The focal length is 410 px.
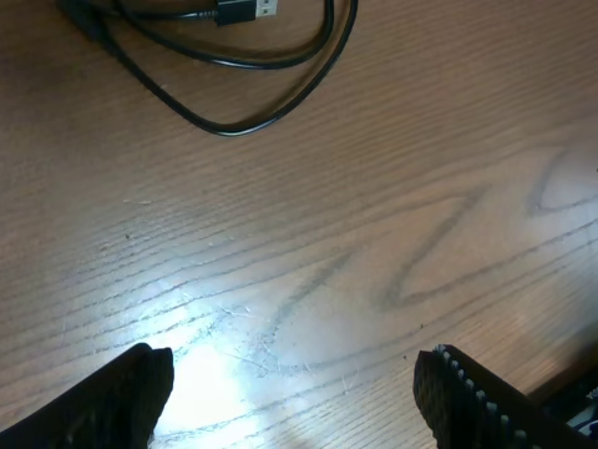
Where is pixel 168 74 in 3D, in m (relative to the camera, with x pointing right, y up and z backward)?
(-0.067, 0.077, -0.207)

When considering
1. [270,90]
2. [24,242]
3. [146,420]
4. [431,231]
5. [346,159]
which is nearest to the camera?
[146,420]

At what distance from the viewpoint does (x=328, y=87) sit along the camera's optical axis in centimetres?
23.9

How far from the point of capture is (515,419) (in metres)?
0.062

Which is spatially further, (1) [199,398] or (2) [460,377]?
(1) [199,398]

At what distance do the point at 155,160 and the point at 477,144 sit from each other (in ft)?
0.706

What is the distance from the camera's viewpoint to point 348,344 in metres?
0.273

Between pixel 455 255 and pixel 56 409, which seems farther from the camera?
pixel 455 255

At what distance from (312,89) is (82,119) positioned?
0.121 metres

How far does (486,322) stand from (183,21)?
0.294m

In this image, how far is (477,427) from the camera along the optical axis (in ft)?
0.240

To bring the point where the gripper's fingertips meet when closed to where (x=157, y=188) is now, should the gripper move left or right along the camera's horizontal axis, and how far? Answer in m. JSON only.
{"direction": "left", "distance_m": 0.073}

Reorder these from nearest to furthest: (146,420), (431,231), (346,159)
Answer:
(146,420)
(346,159)
(431,231)

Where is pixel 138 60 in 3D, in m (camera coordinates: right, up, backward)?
(-0.080, 0.082, -0.201)

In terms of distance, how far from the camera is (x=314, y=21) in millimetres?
229

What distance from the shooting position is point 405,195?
27.0cm

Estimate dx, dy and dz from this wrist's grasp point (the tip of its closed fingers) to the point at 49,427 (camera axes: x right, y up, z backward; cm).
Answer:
(-3.5, 0.4, 3.7)

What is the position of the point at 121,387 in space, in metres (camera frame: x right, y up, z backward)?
(-0.033, -0.030, -0.075)

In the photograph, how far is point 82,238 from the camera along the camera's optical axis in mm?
204

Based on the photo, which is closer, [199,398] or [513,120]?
[199,398]

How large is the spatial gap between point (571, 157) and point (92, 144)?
1.119ft

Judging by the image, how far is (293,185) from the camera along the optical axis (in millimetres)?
240

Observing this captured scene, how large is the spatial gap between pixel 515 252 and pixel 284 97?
21.7cm

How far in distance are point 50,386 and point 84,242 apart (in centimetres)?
7.9

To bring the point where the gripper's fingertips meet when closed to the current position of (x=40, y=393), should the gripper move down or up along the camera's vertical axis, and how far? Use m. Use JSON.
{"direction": "down", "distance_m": 0.055}

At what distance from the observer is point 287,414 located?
26.4 centimetres

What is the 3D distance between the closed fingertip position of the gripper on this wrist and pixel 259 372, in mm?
169
